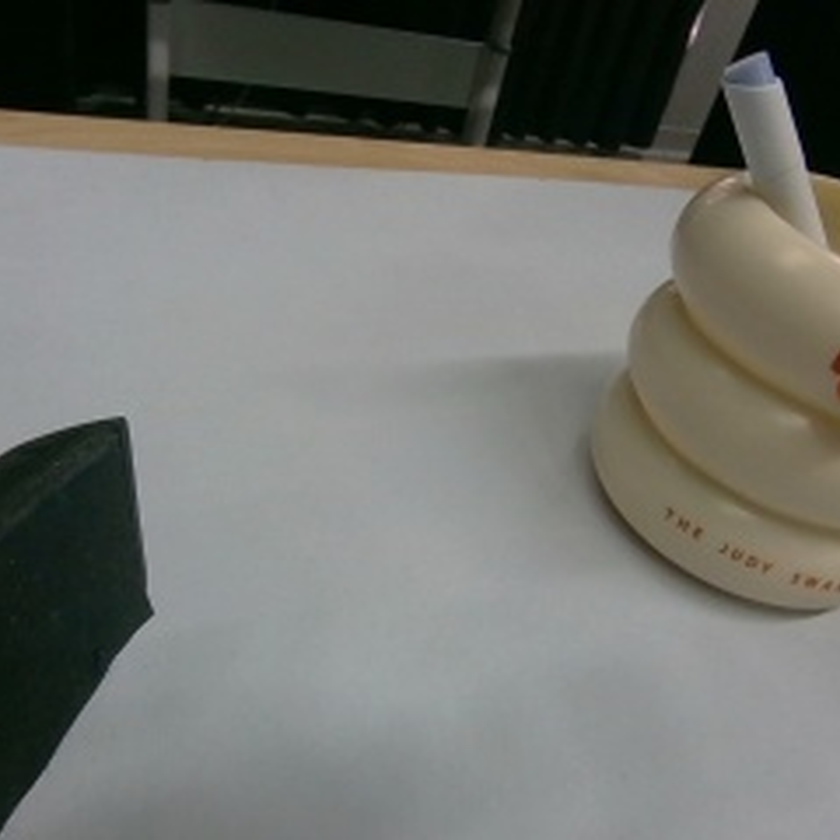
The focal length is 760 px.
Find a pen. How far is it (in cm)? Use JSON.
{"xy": [754, 85], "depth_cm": 17.8}
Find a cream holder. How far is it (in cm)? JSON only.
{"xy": [799, 358], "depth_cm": 17.4}
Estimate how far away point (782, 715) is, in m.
0.194
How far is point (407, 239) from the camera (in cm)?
35.5
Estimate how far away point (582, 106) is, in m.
2.587
